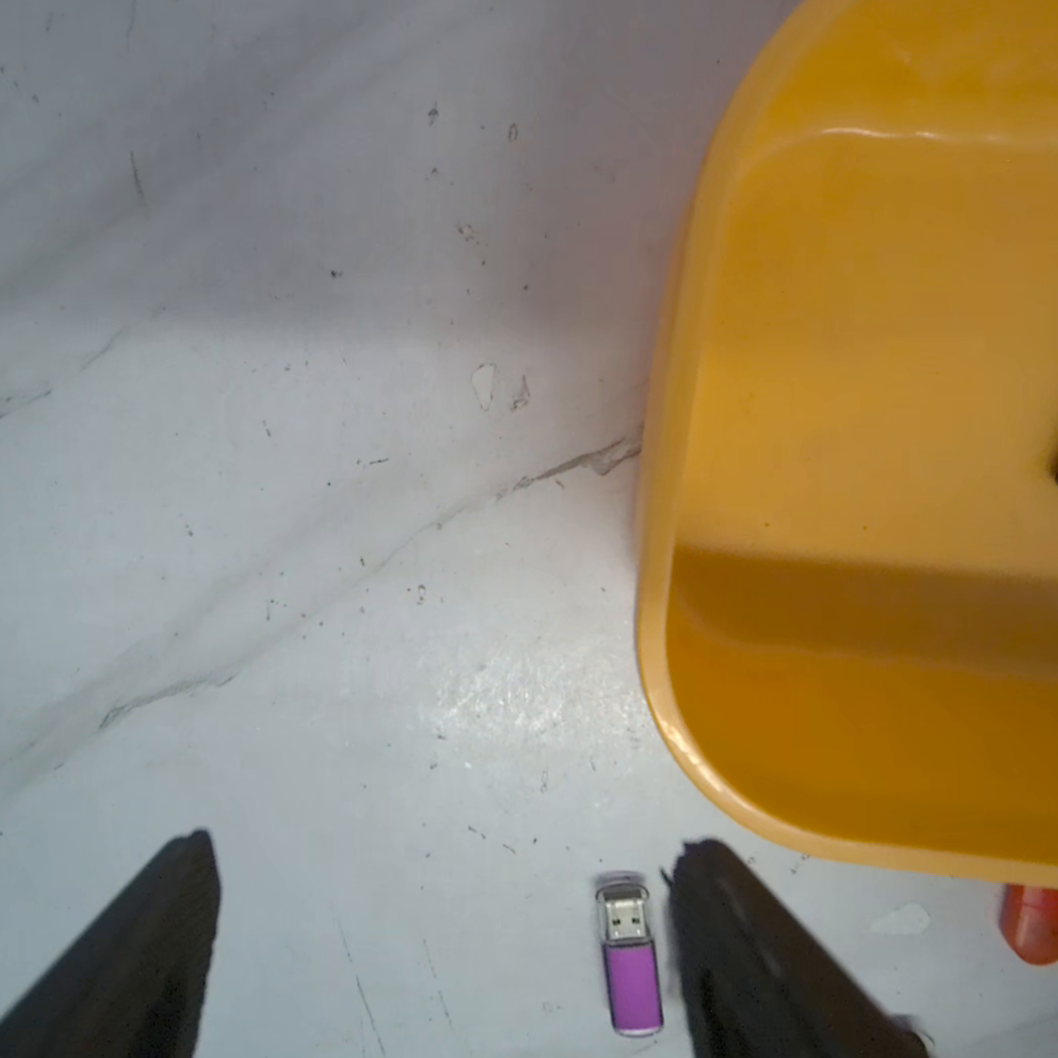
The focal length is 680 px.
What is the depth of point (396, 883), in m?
0.23
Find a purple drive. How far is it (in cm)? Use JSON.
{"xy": [620, 898], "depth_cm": 21.7}
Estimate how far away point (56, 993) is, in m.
0.07
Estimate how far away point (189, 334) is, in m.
0.19
